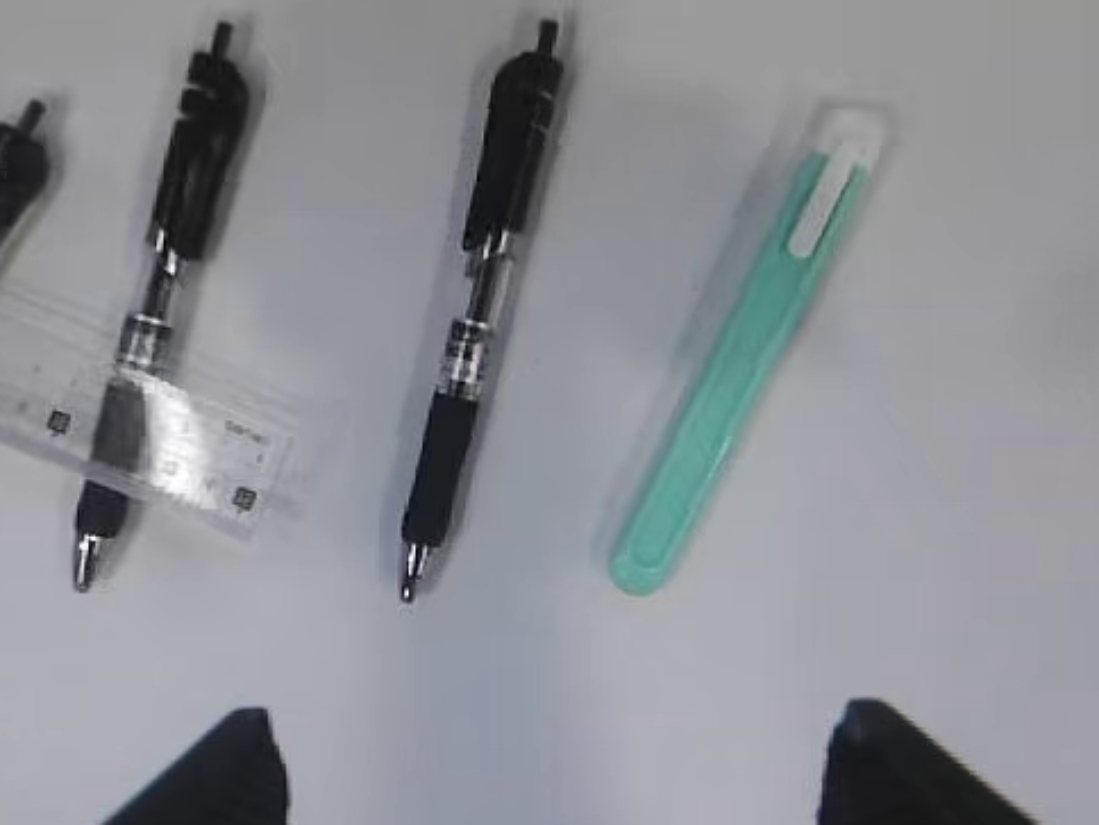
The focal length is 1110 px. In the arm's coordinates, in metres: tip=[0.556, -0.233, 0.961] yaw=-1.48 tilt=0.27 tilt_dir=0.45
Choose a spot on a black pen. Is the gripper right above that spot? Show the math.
Black pen: pixel (523, 92)
Spot straight below the gripper: (597, 492)
Gap right in the picture ~ -0.018 m
Gap up in the picture ~ 0.096 m
Picture right, in the arm's axes = (cos(yaw), sin(yaw)) = (cos(-1.48), sin(-1.48)) = (0.091, -0.996)
Picture up, in the arm's axes = (-sin(yaw), cos(yaw)) = (0.996, 0.091)
Move = gap right * picture right + gap up * picture up = -0.018 * (0.091, -0.996) + 0.096 * (0.996, 0.091) = (0.094, 0.027) m
Goal = tip + move = (0.556, -0.233) + (0.094, 0.027) = (0.650, -0.206) m
Length of the move = sqrt(0.094**2 + 0.027**2) = 0.098 m
Lined up (within 0.02 m)? 0.098 >= 0.02, so no
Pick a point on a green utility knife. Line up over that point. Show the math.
Green utility knife: pixel (832, 176)
Spot straight below the gripper: (597, 492)
Gap right in the picture ~ 0.055 m
Gap up in the picture ~ 0.075 m
Picture right, in the arm's axes = (cos(yaw), sin(yaw)) = (cos(-1.48), sin(-1.48)) = (0.091, -0.996)
Picture up, in the arm's axes = (-sin(yaw), cos(yaw)) = (0.996, 0.091)
Move = gap right * picture right + gap up * picture up = 0.055 * (0.091, -0.996) + 0.075 * (0.996, 0.091) = (0.080, -0.048) m
Goal = tip + move = (0.556, -0.233) + (0.080, -0.048) = (0.636, -0.281) m
Length of the move = sqrt(0.080**2 + (-0.048)**2) = 0.093 m
Lined up before moving (within 0.02 m)? 0.093 >= 0.02, so no
